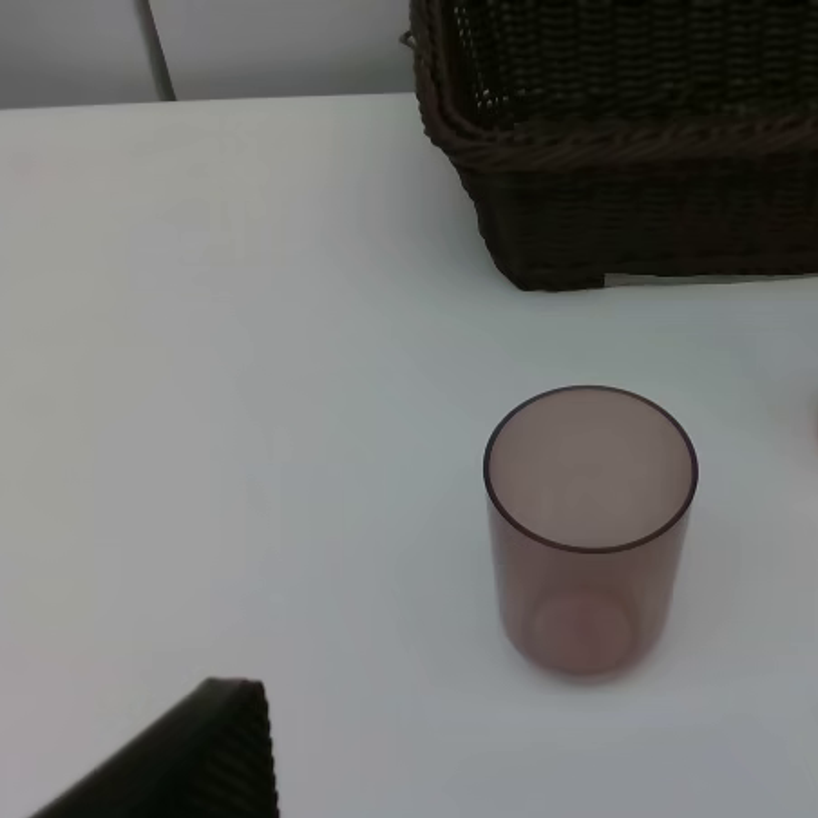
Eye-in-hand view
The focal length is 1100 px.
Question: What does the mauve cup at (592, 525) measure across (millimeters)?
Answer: 62

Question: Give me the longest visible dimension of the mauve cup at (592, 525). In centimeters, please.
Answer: 10.9

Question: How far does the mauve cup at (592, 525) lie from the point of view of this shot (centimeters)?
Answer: 41.3

